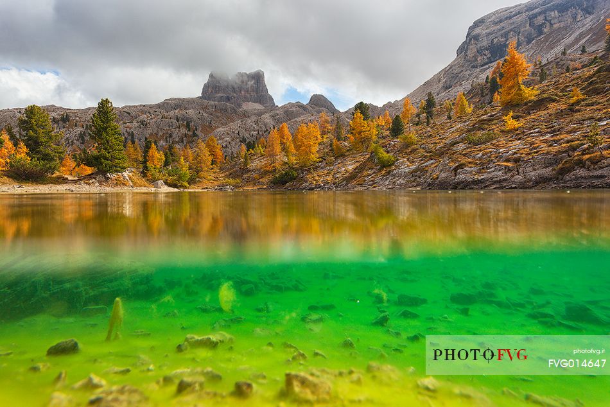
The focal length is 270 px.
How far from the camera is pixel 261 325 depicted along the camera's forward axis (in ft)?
13.4

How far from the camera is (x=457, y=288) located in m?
5.36

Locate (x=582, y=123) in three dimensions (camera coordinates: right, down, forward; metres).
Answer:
(44.83, -12.91, 43.09)

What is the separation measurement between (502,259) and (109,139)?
245 ft

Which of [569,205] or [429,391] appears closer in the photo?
[429,391]

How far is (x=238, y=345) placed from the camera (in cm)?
352

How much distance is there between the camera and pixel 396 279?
5.90 metres

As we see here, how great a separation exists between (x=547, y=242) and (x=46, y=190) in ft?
227

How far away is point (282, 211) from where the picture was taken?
1847 cm

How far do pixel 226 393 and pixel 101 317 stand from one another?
10.0 feet

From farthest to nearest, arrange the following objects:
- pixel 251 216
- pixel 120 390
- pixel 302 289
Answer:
pixel 251 216, pixel 302 289, pixel 120 390

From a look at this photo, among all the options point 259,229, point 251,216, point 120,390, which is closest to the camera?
point 120,390

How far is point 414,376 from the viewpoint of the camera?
289 cm

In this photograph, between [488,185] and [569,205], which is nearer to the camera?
[569,205]

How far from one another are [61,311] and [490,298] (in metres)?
7.47

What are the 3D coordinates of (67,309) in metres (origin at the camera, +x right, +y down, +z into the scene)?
(-4.05, 1.80, 4.55)

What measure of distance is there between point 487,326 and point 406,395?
2.22 metres

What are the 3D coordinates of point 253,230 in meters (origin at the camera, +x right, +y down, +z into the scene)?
(-2.25, 1.16, 11.59)

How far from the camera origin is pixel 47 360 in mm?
3107

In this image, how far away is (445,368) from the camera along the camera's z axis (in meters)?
3.12

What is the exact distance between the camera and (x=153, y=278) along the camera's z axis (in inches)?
238

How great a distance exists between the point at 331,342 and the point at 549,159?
48900 mm
